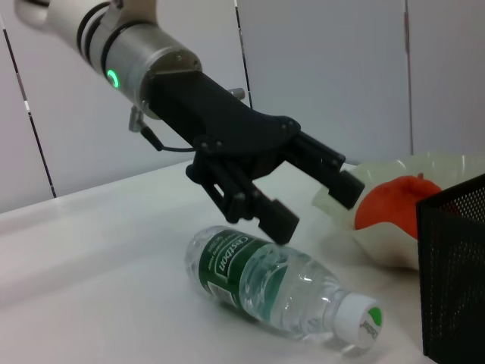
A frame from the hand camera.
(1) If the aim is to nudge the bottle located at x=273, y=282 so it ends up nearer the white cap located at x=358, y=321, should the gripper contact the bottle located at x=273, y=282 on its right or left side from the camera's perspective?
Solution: Left.
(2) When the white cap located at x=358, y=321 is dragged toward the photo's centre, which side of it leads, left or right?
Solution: Left.
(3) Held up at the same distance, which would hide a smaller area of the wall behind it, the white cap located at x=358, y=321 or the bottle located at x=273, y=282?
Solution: The white cap.
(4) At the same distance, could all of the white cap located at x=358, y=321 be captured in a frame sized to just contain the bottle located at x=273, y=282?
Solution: Yes.
